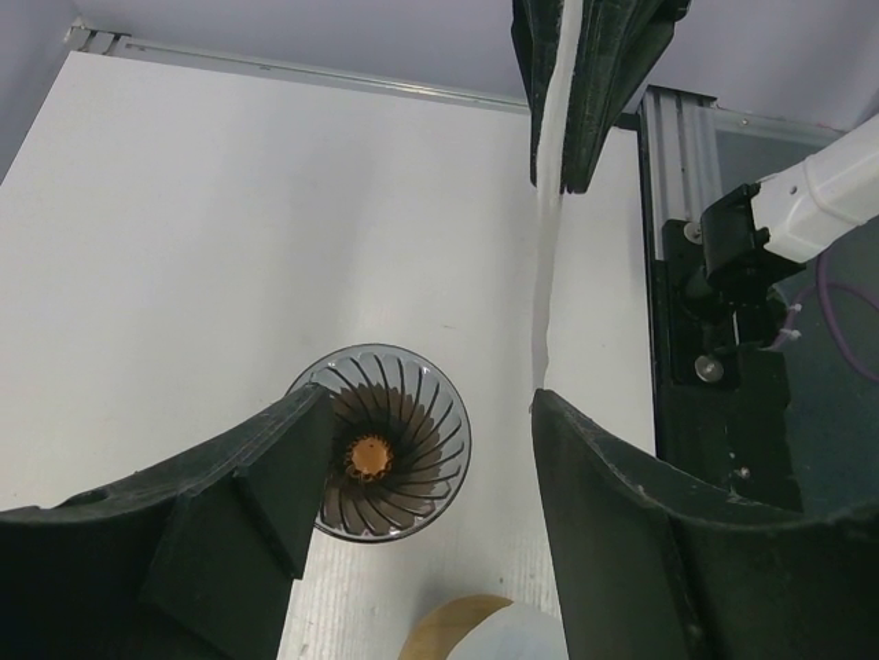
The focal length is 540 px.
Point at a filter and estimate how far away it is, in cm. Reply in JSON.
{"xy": [401, 433], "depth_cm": 35.7}
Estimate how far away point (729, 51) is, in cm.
64.3
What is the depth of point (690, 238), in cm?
60.8
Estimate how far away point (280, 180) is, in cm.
59.5
